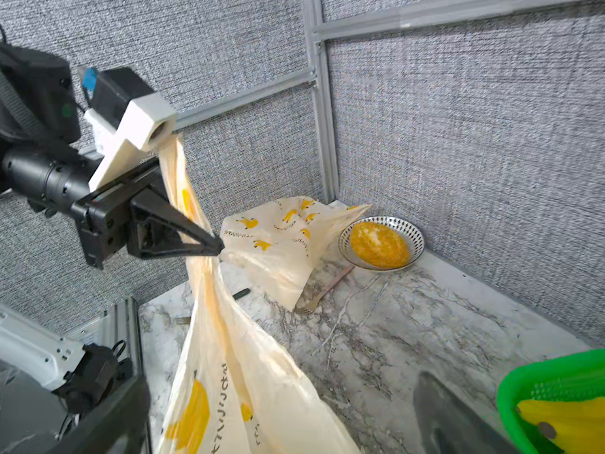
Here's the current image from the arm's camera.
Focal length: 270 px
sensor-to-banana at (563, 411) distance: 33 cm.
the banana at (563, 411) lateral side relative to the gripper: Right.
